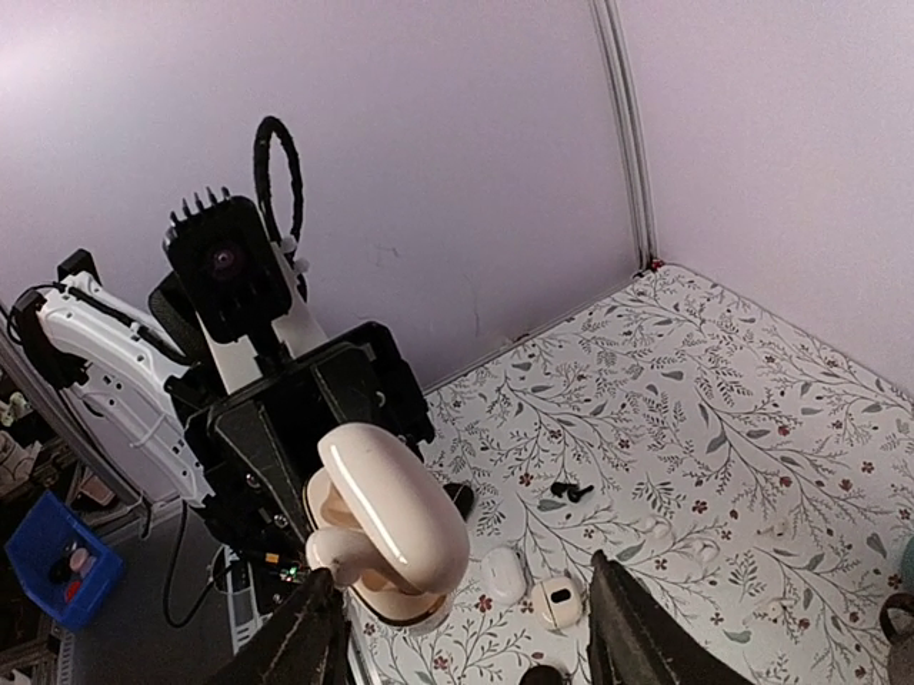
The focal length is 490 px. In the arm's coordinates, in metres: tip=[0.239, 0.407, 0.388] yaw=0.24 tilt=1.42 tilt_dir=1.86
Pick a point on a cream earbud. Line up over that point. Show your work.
Cream earbud: pixel (332, 548)
Going straight down, the gripper lands: below the picture
Gap right in the picture ≈ -0.028 m
Gap up in the picture ≈ 0.009 m
Picture right, in the arm's axes = (cos(yaw), sin(yaw)) = (cos(0.24), sin(0.24)) = (0.971, 0.238)
Picture up, in the arm's axes = (-sin(yaw), cos(yaw)) = (-0.238, 0.971)
Move = gap right * picture right + gap up * picture up = -0.028 * (0.971, 0.238) + 0.009 * (-0.238, 0.971) = (-0.029, 0.002) m
New position = tip + move = (0.239, 0.407) + (-0.029, 0.002) = (0.210, 0.409) m
Distance to move = sqrt((-0.029)^2 + 0.002^2) = 0.029 m
Lined up to begin with (within 0.02 m)? 0.029 >= 0.02, so no
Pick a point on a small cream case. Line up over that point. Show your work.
Small cream case: pixel (557, 601)
Going straight down, the gripper lands: below the picture
Gap right in the picture ≈ -0.013 m
Gap up in the picture ≈ 0.156 m
Picture right, in the arm's axes = (cos(yaw), sin(yaw)) = (cos(0.24), sin(0.24)) = (0.971, 0.238)
Picture up, in the arm's axes = (-sin(yaw), cos(yaw)) = (-0.238, 0.971)
Move = gap right * picture right + gap up * picture up = -0.013 * (0.971, 0.238) + 0.156 * (-0.238, 0.971) = (-0.050, 0.148) m
New position = tip + move = (0.239, 0.407) + (-0.050, 0.148) = (0.189, 0.555) m
Distance to move = sqrt((-0.050)^2 + 0.148^2) = 0.156 m
Lined up to begin with (within 0.02 m)? 0.156 >= 0.02, so no
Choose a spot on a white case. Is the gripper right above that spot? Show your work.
White case: pixel (503, 572)
Going straight down, the gripper lands: below the picture
Gap right in the picture ≈ -0.062 m
Gap up in the picture ≈ 0.192 m
Picture right, in the arm's axes = (cos(yaw), sin(yaw)) = (cos(0.24), sin(0.24)) = (0.971, 0.238)
Picture up, in the arm's axes = (-sin(yaw), cos(yaw)) = (-0.238, 0.971)
Move = gap right * picture right + gap up * picture up = -0.062 * (0.971, 0.238) + 0.192 * (-0.238, 0.971) = (-0.106, 0.172) m
New position = tip + move = (0.239, 0.407) + (-0.106, 0.172) = (0.133, 0.579) m
Distance to move = sqrt((-0.106)^2 + 0.172^2) = 0.202 m
Lined up (within 0.02 m)? 0.202 >= 0.02, so no
